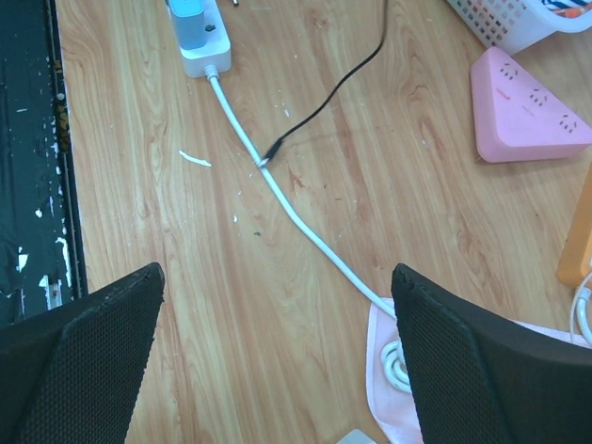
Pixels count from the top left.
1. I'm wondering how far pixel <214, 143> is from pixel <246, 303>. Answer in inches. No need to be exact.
6 in.
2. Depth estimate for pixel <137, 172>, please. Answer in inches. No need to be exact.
15 in.
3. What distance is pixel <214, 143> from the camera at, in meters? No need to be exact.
0.40 m.
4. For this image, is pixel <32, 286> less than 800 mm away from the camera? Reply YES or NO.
YES.
